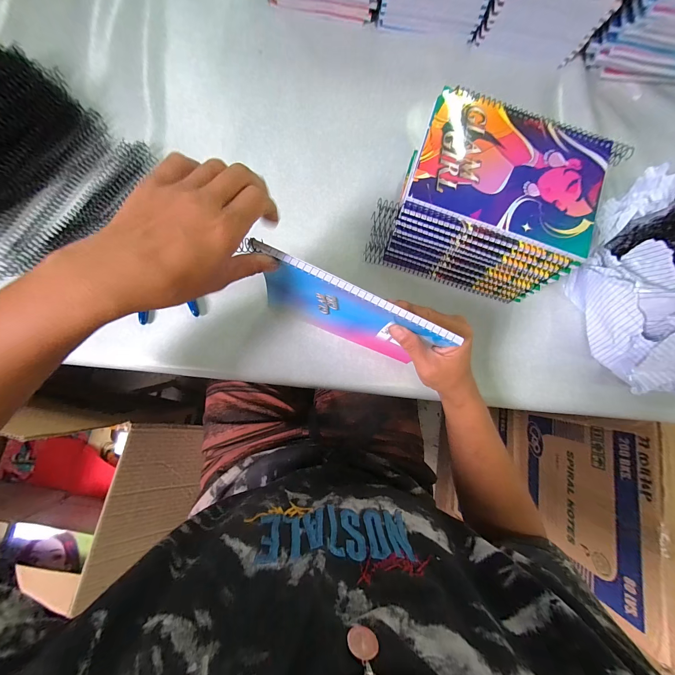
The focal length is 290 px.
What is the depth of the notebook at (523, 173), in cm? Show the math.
Edges: (421, 144), (598, 207)
Real span ~ 20.1 cm
Apparent span = sqrt((598 - 421)**2 + (207 - 144)**2) = 188 px
Distance = focal length * real span / apparent span = 290 * 20.1 / 188 = 31.0 cm
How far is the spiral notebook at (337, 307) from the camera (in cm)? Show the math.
Edges: (241, 243), (458, 347)
Real span ~ 25.5 cm
Apparent span = sqrt((458 - 241)**2 + (347 - 243)**2) = 241 px
Distance = focal length * real span / apparent span = 290 * 25.5 / 241 = 30.7 cm
